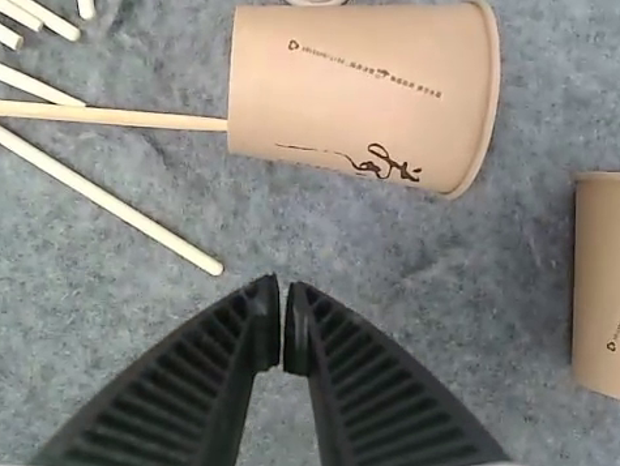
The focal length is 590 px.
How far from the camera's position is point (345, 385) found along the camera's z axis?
0.100m

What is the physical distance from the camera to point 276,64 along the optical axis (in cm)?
18.4

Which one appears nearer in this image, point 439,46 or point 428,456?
point 428,456

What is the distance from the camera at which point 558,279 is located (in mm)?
271

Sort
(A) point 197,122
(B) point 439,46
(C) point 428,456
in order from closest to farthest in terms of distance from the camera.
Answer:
1. (C) point 428,456
2. (B) point 439,46
3. (A) point 197,122

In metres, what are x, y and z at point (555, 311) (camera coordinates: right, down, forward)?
(0.110, 0.035, 0.270)

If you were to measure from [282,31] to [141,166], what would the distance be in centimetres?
8.4

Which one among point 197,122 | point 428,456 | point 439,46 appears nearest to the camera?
point 428,456

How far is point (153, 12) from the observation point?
23.5 centimetres

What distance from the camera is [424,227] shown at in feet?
0.847

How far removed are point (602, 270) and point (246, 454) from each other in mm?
156

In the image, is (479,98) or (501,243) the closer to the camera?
(479,98)

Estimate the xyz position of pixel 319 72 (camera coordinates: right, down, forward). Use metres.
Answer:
(0.003, -0.051, 0.184)

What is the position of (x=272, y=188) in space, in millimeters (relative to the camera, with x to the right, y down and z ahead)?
(-16, -18, 244)

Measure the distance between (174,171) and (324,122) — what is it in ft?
0.248

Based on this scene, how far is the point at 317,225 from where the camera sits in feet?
0.814

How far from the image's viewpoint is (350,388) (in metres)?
0.100

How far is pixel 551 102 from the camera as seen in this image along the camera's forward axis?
272 millimetres

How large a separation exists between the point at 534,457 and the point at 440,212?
0.114m

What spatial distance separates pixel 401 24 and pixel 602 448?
0.692ft

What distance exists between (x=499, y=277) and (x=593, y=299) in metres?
0.040

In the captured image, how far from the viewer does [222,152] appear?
9.46 inches
